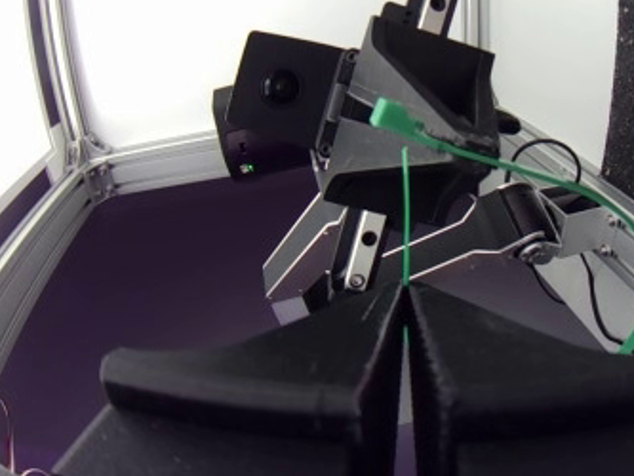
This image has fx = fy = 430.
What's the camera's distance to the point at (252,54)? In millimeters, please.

178 millimeters

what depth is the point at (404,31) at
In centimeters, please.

14.0 centimeters

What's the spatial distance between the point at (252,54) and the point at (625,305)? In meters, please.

0.504 meters

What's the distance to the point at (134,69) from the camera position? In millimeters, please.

692 millimeters

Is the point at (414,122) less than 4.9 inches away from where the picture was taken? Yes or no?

yes

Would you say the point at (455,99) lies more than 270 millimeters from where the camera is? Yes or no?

no

